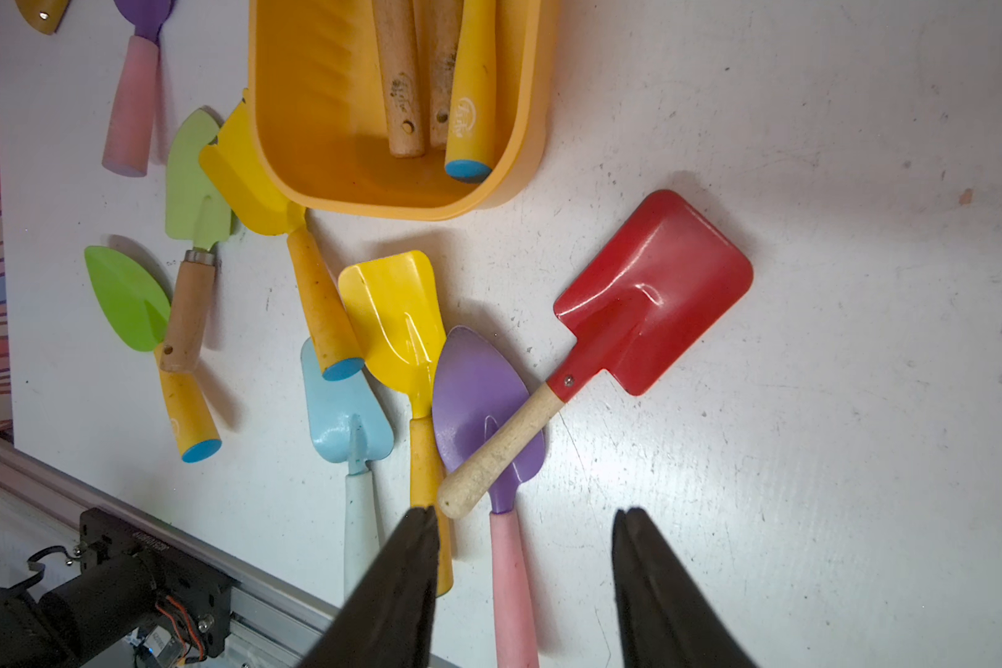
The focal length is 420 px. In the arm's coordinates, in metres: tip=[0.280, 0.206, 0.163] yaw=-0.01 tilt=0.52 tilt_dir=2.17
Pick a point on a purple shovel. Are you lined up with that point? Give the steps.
Purple shovel: pixel (481, 394)
Spot straight below the gripper: (620, 379)
Gap right in the picture ~ -0.084 m
Gap up in the picture ~ -0.014 m
Picture right, in the arm's axes = (cos(yaw), sin(yaw)) = (cos(-0.01), sin(-0.01)) = (1.000, -0.010)
Picture up, in the arm's axes = (-sin(yaw), cos(yaw)) = (0.010, 1.000)
Move = gap right * picture right + gap up * picture up = -0.084 * (1.000, -0.010) + (-0.014) * (0.010, 1.000) = (-0.084, -0.013) m
Target = tip + move = (0.280, 0.206) + (-0.084, -0.013) = (0.196, 0.193) m
Distance to move = sqrt((-0.084)**2 + (-0.013)**2) = 0.085 m
Lined up (within 0.02 m)? 0.085 >= 0.02, so no
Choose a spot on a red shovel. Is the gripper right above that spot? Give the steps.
Red shovel: pixel (666, 275)
Spot straight below the gripper: (620, 379)
Gap right in the picture ~ 0.025 m
Gap up in the picture ~ 0.055 m
Picture right, in the arm's axes = (cos(yaw), sin(yaw)) = (cos(-0.01), sin(-0.01)) = (1.000, -0.010)
Picture up, in the arm's axes = (-sin(yaw), cos(yaw)) = (0.010, 1.000)
Move = gap right * picture right + gap up * picture up = 0.025 * (1.000, -0.010) + 0.055 * (0.010, 1.000) = (0.026, 0.055) m
Target = tip + move = (0.280, 0.206) + (0.026, 0.055) = (0.306, 0.261) m
Distance to move = sqrt(0.026**2 + 0.055**2) = 0.061 m
Lined up (within 0.02 m)? 0.061 >= 0.02, so no
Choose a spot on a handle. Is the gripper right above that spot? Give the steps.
Handle: pixel (131, 116)
Spot straight below the gripper: (620, 379)
Gap right in the picture ~ -0.370 m
Gap up in the picture ~ 0.169 m
Picture right, in the arm's axes = (cos(yaw), sin(yaw)) = (cos(-0.01), sin(-0.01)) = (1.000, -0.010)
Picture up, in the arm's axes = (-sin(yaw), cos(yaw)) = (0.010, 1.000)
Move = gap right * picture right + gap up * picture up = -0.370 * (1.000, -0.010) + 0.169 * (0.010, 1.000) = (-0.368, 0.173) m
Target = tip + move = (0.280, 0.206) + (-0.368, 0.173) = (-0.088, 0.379) m
Distance to move = sqrt((-0.368)**2 + 0.173**2) = 0.407 m
Lined up (within 0.02 m)? 0.407 >= 0.02, so no
